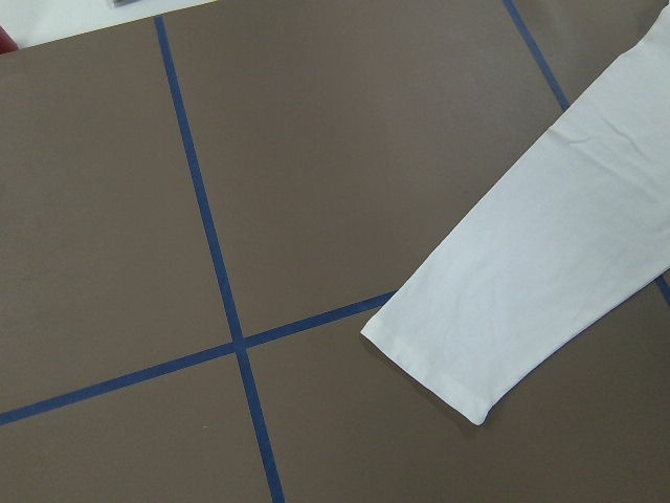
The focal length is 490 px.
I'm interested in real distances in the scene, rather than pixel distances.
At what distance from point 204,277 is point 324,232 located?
12.3 cm

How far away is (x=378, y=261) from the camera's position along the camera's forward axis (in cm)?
47.3

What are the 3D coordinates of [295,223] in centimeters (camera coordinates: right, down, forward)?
(-4.0, -3.1, 48.5)

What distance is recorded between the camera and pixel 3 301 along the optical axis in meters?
0.46

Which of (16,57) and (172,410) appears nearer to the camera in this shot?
(172,410)

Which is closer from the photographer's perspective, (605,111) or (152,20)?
(605,111)

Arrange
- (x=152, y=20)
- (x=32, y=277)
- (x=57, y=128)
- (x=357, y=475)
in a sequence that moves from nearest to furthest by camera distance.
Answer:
1. (x=357, y=475)
2. (x=32, y=277)
3. (x=57, y=128)
4. (x=152, y=20)

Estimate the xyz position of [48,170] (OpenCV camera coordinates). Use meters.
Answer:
(-0.297, -0.087, 0.503)

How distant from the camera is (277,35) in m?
0.56

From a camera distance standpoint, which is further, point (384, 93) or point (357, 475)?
point (384, 93)

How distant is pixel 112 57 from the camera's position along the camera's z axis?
0.55 meters

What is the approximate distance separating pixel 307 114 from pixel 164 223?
0.19 meters

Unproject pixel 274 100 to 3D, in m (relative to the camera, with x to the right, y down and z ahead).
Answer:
(-0.066, -0.168, 0.531)

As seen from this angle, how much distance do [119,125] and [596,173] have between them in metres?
0.50

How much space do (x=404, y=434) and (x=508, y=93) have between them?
37.4cm

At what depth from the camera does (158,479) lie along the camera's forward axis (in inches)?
16.17

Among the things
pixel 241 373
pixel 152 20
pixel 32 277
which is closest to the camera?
pixel 241 373

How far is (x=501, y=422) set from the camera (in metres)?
0.42

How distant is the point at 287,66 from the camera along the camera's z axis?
1.790 ft

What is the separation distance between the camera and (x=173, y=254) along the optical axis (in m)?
0.47

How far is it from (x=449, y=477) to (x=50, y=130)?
524mm

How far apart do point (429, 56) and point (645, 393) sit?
405 mm

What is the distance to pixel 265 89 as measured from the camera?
53.6 cm
